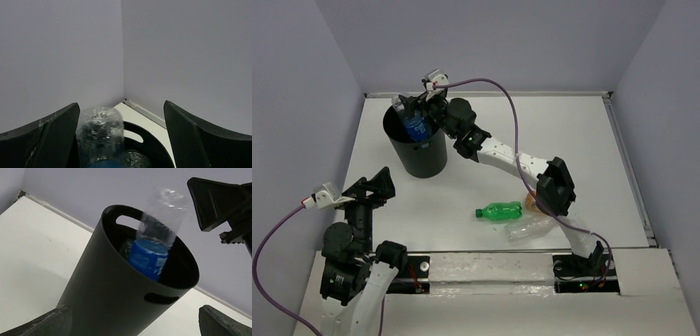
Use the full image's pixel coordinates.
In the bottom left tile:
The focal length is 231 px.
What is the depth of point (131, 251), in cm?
39.7
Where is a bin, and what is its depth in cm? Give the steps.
Pixel: (104, 310)
Edge pixels: (85, 247), (151, 323)
Apparent size = √((151 − 85)² + (323 − 247)²) = 101 px
True size ≈ 17.0 cm
Depth = focal length × true size / apparent size = 231 × 17.0 / 101 = 38.9 cm
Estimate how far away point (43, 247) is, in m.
0.59
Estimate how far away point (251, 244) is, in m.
0.28
